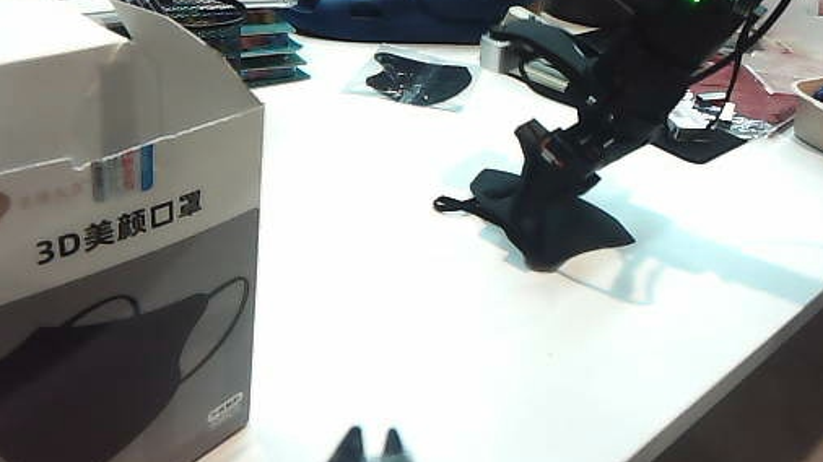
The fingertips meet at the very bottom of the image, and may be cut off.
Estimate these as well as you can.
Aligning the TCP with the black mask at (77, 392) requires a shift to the left.
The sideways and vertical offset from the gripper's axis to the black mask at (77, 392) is 11.9 centimeters left and 11.7 centimeters down.
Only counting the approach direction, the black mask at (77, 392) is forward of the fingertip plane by 12.1 centimeters.
